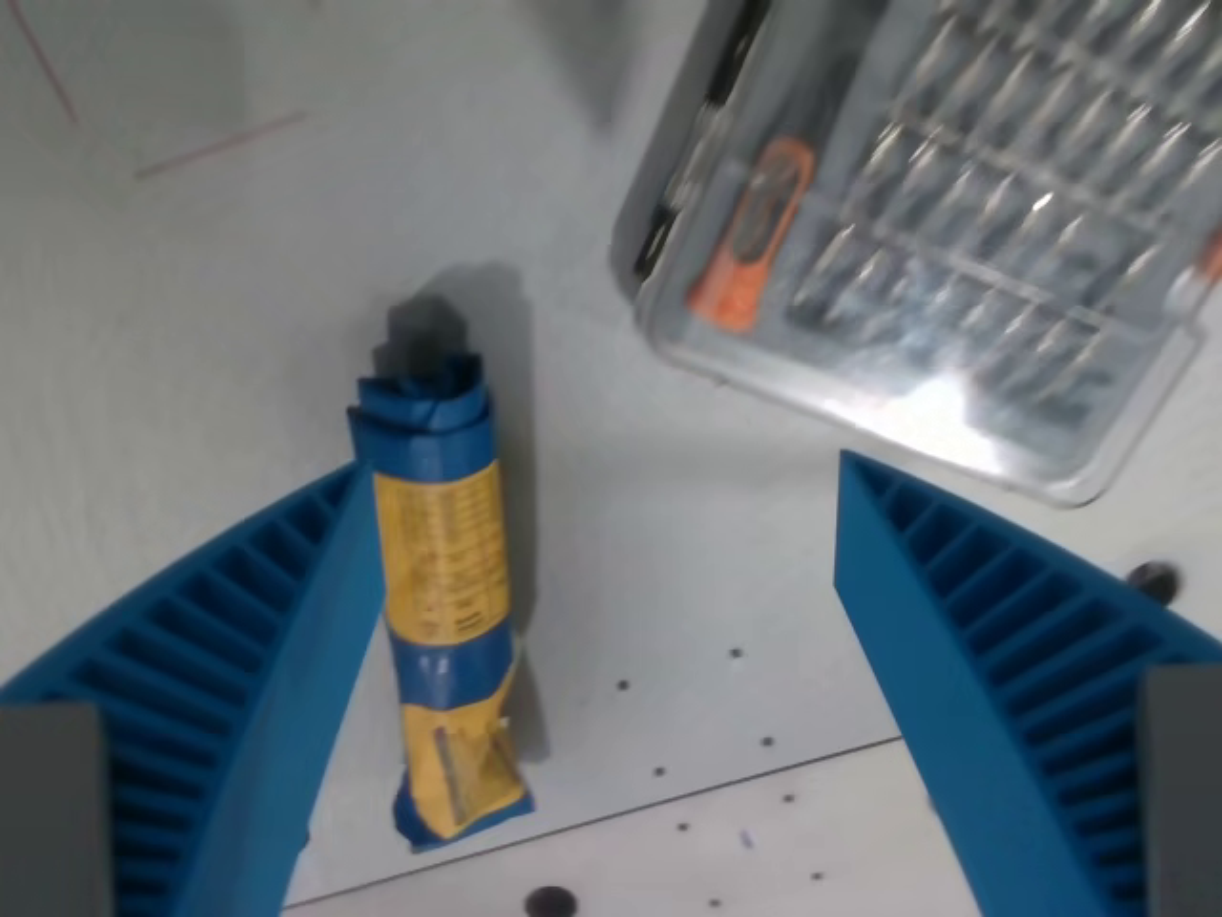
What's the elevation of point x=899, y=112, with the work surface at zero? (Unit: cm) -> 1.9 cm.
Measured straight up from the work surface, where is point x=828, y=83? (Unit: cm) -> 1.9 cm.
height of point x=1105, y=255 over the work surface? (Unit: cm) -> 1.7 cm.
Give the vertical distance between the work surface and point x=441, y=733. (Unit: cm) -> 3.4 cm.
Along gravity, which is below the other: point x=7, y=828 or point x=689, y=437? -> Point x=689, y=437.
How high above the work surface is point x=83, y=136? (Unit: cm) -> 0.0 cm.
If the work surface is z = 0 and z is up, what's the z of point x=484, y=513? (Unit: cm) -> 3.0 cm.
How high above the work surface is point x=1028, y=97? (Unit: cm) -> 1.7 cm.
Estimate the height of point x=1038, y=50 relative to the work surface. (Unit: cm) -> 1.7 cm.
